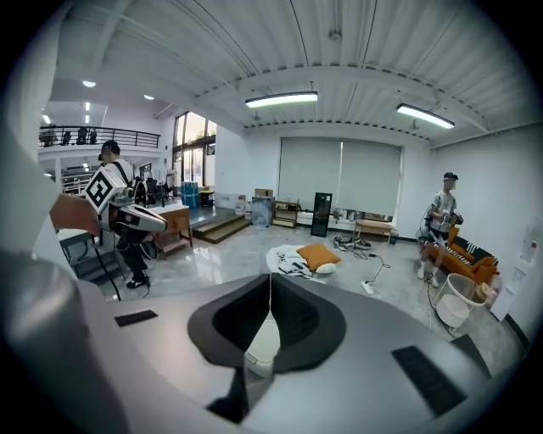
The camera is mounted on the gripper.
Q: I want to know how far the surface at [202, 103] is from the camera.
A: About 1.83 m.
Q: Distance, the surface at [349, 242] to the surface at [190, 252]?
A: About 3.09 m.
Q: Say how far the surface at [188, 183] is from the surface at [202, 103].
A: About 2.64 m.
